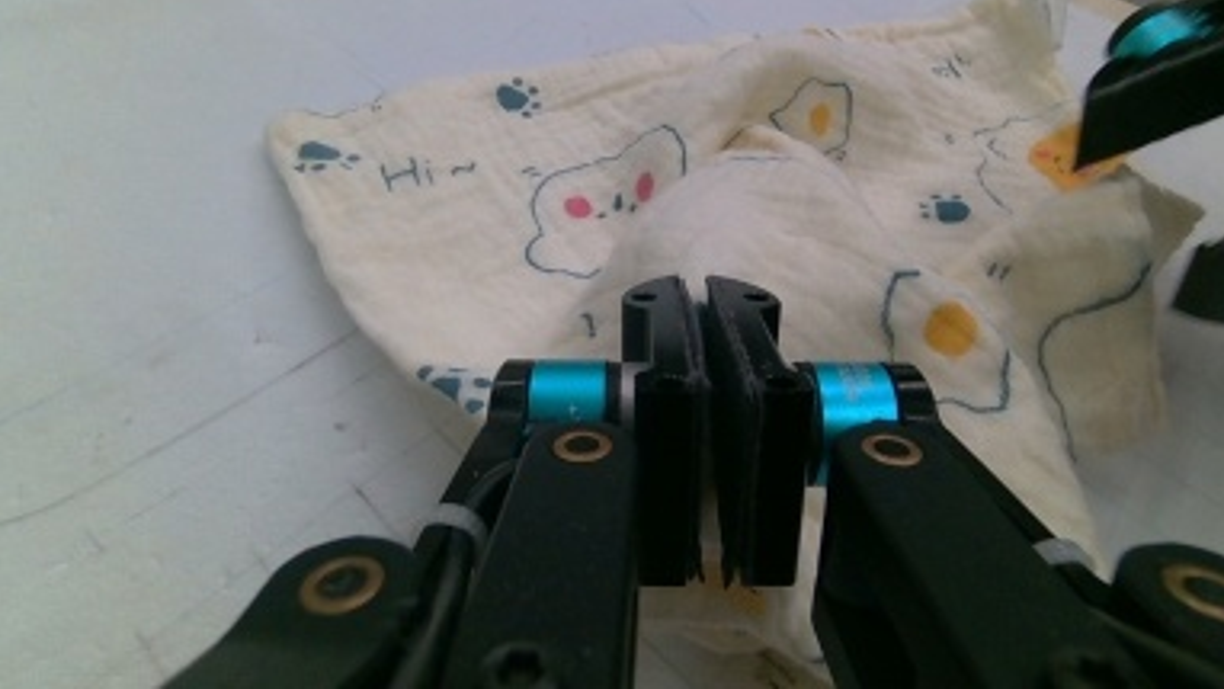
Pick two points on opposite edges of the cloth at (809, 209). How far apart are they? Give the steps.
True size ≈ 23.0 cm
Opposite edges: (282, 119), (1153, 268)
Apparent size = √((1153 - 282)² + (268 - 119)²) = 884 px
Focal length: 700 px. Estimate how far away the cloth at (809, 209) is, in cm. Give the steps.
Distance = focal length · true size / apparent size = 700 · 23.0 / 884 = 18.2 cm
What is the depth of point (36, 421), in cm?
13.5
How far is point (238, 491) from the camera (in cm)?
13.2
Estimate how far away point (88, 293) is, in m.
0.155
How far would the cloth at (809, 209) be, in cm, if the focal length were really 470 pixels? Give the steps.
Distance = focal length · true size / apparent size = 470 · 23.0 / 884 = 12.2 cm
